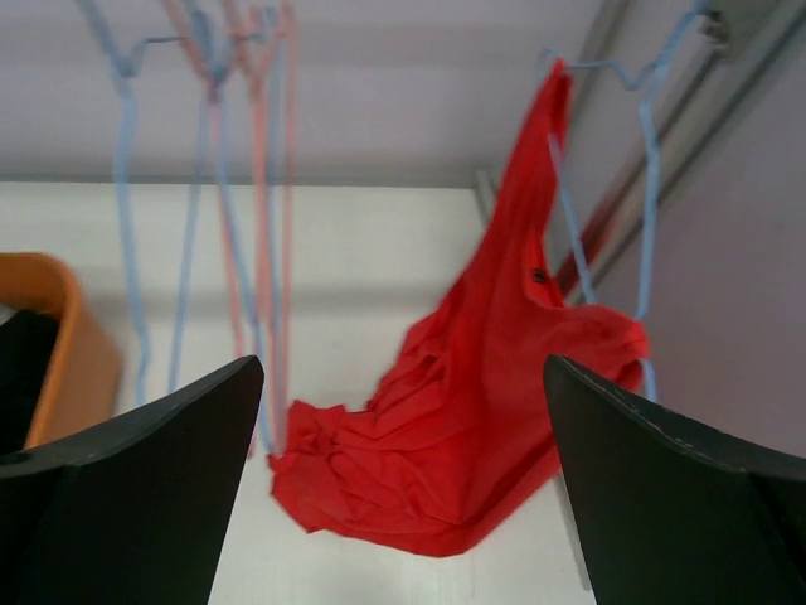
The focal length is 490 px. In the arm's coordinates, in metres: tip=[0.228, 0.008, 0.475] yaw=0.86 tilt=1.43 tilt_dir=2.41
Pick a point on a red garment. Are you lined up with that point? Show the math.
Red garment: at (418, 473)
Going straight down, the gripper lands at: (368, 541)
Error right in the picture ≈ 0.054 m
Error up in the picture ≈ 0.066 m
Picture right, in the arm's axes = (cos(yaw), sin(yaw)) = (cos(0.86), sin(0.86)) = (0.652, 0.758)
Picture up, in the arm's axes = (-sin(yaw), cos(yaw)) = (-0.758, 0.652)
Move = error right × picture right + error up × picture up = 0.054 × (0.652, 0.758) + 0.066 × (-0.758, 0.652) = (-0.015, 0.084) m
Target = tip + move = (0.228, 0.008) + (-0.015, 0.084) = (0.213, 0.092) m
Length of the move = √((-0.015)² + 0.084²) = 0.085 m
Lined up (within 0.02 m)? 0.085 ≥ 0.02, so no
